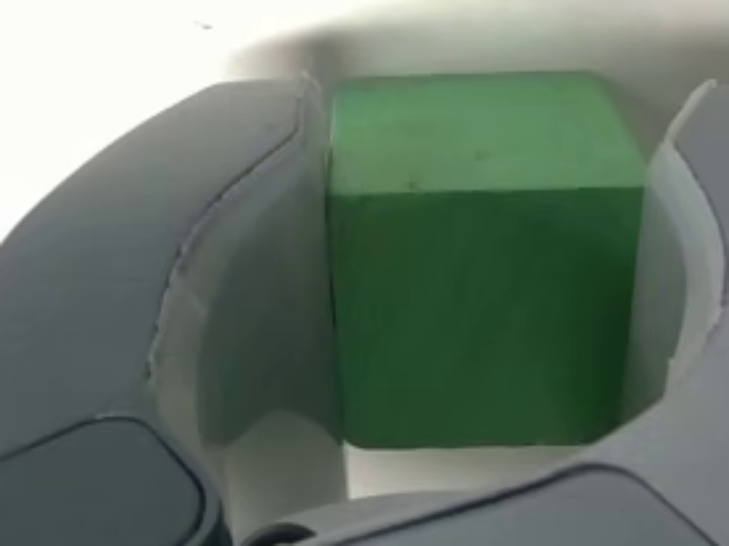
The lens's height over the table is fifteen centimetres.
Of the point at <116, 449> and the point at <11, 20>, the point at <11, 20> is lower.
